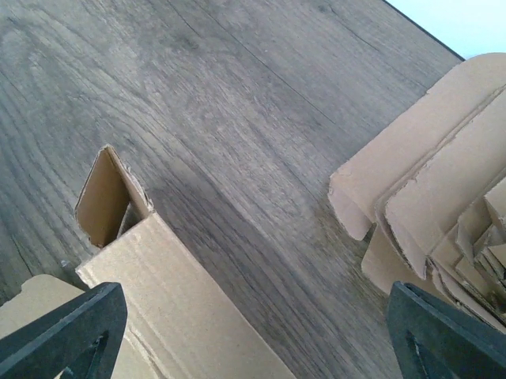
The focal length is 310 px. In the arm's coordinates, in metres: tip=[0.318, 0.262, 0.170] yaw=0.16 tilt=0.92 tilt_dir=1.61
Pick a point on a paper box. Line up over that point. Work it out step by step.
Paper box: pixel (188, 332)
Where the gripper would land: (237, 317)
Error right in the image: about -0.022 m
Error up in the image: about -0.008 m
Image right, in the arm's axes = (cos(yaw), sin(yaw)) = (cos(0.16), sin(0.16)) = (0.987, 0.159)
Image up, in the arm's axes = (-sin(yaw), cos(yaw)) = (-0.159, 0.987)
Move = error right * image right + error up * image up = -0.022 * (0.987, 0.159) + (-0.008) * (-0.159, 0.987) = (-0.020, -0.011) m
New position = tip + move = (0.318, 0.262) + (-0.020, -0.011) = (0.298, 0.251) m
Length of the move = sqrt((-0.020)^2 + (-0.011)^2) = 0.023 m
Lined up before the move (within 0.02 m)? 0.023 >= 0.02, so no
